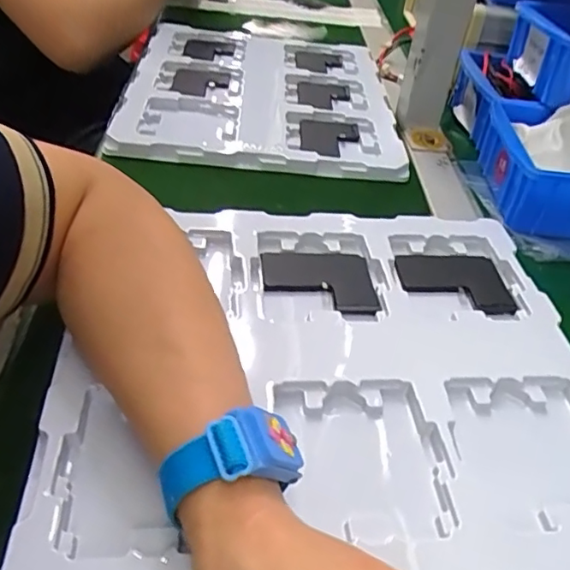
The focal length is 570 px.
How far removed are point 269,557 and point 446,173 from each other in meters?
0.45

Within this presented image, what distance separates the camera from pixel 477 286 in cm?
41.5

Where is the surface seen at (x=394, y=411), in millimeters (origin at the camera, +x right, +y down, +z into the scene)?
(64, 73, 328)

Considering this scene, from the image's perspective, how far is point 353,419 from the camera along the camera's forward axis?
322 millimetres

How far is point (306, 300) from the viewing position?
0.39 meters

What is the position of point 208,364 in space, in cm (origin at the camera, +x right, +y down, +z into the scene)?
(-3.5, 3.6, 25.6)

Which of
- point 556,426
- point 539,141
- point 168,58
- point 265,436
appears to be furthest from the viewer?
point 168,58

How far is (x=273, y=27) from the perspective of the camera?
828mm

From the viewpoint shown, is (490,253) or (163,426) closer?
(163,426)

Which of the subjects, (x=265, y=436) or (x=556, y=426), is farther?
(x=556, y=426)

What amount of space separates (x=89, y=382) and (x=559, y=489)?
0.837ft

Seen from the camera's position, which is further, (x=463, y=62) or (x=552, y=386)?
(x=463, y=62)

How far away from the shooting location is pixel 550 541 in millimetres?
270

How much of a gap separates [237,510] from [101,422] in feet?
0.40

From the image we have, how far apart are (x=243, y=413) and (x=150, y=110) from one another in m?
0.43

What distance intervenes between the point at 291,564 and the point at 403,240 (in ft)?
0.96

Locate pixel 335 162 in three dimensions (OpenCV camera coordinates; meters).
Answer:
(0.046, -0.113, 0.524)

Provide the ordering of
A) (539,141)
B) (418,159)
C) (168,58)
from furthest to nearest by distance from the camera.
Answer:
(168,58)
(418,159)
(539,141)

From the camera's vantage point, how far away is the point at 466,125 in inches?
25.01

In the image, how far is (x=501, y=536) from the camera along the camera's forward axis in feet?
0.88

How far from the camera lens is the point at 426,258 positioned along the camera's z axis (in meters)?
0.43

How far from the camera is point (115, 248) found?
28.8 centimetres
